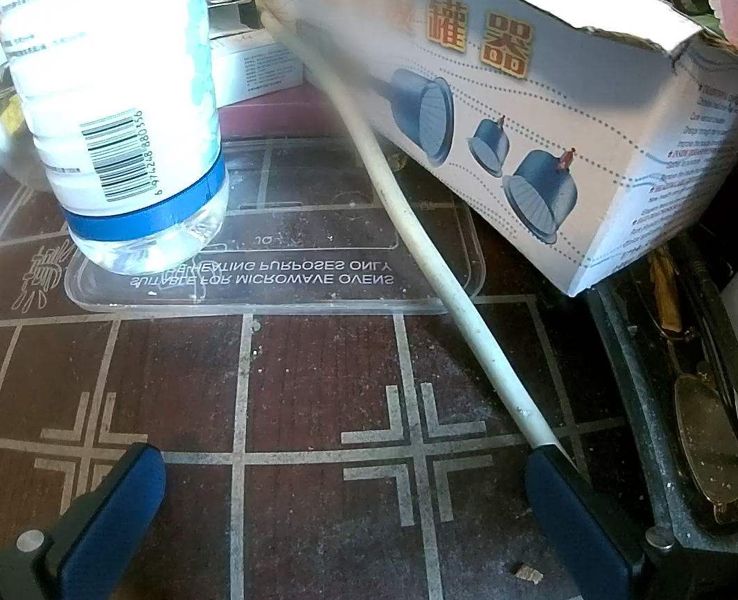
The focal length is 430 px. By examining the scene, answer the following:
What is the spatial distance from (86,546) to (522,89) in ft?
0.542

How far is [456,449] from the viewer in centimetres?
13.4

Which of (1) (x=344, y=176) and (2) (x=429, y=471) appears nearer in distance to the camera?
(2) (x=429, y=471)

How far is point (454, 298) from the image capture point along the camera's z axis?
0.489 feet

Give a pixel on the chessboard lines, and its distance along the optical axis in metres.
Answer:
(240, 463), 0.126 metres

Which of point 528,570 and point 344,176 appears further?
point 344,176

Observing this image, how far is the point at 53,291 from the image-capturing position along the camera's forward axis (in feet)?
0.531

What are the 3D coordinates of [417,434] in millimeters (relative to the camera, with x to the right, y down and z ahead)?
(16, 44, 137)

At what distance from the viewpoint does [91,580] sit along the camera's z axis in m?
0.057

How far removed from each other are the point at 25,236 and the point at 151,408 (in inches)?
5.85

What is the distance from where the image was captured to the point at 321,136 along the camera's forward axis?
0.803ft

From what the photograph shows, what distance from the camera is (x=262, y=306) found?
0.542 ft

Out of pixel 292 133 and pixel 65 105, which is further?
pixel 292 133

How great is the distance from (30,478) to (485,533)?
162 millimetres

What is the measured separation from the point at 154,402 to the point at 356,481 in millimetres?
77

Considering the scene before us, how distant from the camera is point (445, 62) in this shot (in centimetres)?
13.7

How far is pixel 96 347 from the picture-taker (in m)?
0.147

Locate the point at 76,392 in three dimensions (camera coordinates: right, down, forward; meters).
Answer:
(-0.112, 0.034, 0.134)
